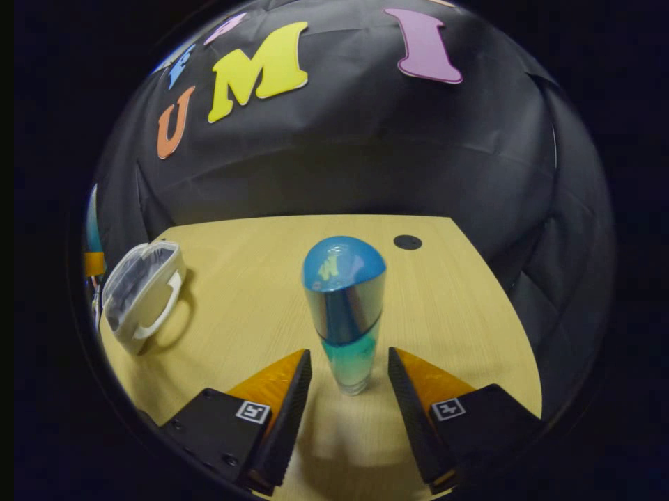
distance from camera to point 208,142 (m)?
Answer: 0.501 meters
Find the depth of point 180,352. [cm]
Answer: 21.2 centimeters
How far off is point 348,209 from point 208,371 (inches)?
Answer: 19.7 inches
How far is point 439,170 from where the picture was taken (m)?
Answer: 0.444 meters
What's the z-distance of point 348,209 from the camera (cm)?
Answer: 55.6 centimeters
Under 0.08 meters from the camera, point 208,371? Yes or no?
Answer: No
